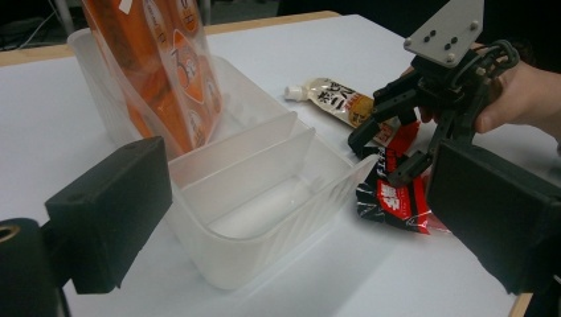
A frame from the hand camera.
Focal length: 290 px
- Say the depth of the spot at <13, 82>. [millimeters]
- The spot at <13, 82> sits about 318 mm away.
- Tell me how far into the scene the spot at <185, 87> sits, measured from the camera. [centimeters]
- Its depth is about 22 cm.
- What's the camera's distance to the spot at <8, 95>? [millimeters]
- It's roughly 303 mm from the lens.
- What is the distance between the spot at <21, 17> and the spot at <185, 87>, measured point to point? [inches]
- Around 84 in.
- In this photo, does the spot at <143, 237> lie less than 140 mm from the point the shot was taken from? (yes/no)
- yes
